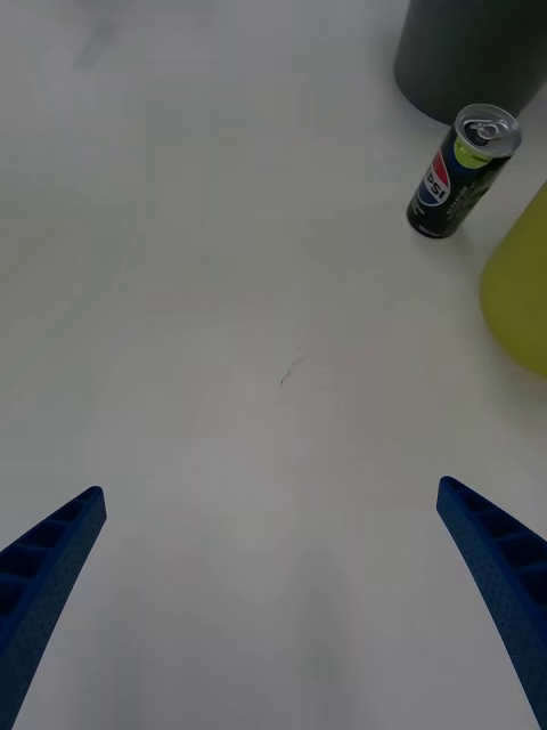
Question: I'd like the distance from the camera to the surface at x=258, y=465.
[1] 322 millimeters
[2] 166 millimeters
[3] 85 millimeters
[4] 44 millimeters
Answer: [1] 322 millimeters

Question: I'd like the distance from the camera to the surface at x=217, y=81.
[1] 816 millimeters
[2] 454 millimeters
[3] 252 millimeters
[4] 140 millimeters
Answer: [2] 454 millimeters

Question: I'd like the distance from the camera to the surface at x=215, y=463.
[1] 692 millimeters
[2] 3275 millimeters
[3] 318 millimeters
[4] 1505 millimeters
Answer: [3] 318 millimeters

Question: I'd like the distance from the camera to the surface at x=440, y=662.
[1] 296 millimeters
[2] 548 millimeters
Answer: [1] 296 millimeters

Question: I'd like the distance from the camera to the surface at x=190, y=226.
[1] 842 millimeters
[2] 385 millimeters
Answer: [2] 385 millimeters

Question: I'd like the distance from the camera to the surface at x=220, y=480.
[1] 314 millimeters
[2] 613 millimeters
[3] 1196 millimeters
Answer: [1] 314 millimeters

